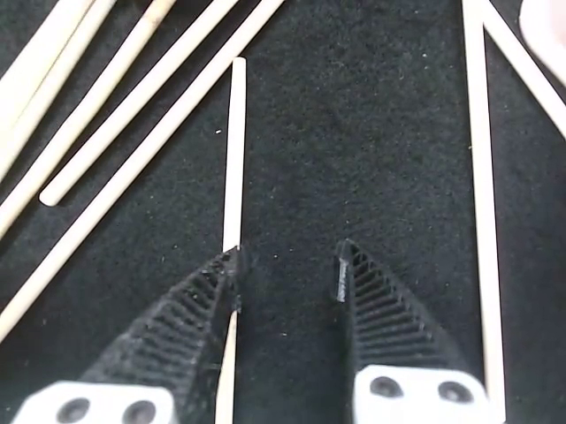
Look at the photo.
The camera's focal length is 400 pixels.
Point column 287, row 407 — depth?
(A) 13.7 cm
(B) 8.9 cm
(A)
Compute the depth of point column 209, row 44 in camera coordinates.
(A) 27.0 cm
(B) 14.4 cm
(B)
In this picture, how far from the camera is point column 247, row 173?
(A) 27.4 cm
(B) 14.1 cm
(B)
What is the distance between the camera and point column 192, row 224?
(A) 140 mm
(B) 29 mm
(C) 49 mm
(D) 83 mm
(A)
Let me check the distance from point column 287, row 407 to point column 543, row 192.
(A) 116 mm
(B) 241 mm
(A)
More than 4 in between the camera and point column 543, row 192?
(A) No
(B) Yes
(B)
